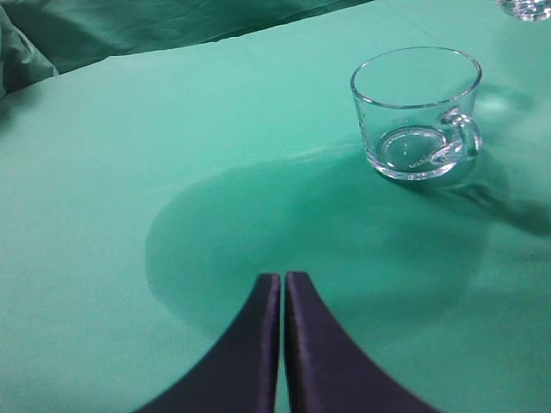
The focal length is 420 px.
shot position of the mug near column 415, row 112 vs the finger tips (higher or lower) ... Higher
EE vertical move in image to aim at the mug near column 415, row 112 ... Up
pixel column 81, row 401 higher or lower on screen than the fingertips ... Lower
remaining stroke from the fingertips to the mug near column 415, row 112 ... 19.1 cm
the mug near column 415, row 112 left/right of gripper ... Right
